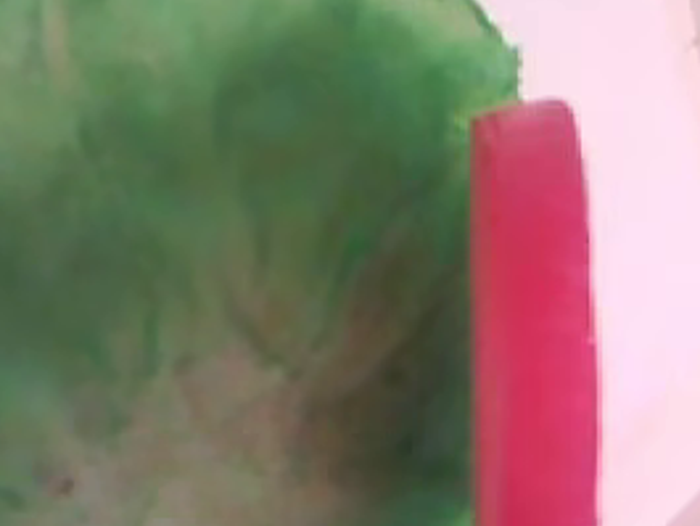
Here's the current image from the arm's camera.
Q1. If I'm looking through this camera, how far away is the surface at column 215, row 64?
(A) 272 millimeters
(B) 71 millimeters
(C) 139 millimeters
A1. C

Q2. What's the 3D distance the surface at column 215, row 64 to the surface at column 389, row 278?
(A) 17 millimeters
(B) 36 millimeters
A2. B

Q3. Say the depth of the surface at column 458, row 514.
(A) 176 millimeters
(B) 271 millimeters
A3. A

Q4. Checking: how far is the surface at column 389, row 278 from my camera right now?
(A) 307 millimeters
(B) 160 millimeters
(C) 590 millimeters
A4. B

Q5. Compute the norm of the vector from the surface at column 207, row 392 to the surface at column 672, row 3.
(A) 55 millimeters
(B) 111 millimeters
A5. B

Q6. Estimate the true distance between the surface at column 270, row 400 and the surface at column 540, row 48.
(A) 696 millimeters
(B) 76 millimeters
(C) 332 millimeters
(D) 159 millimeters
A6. B

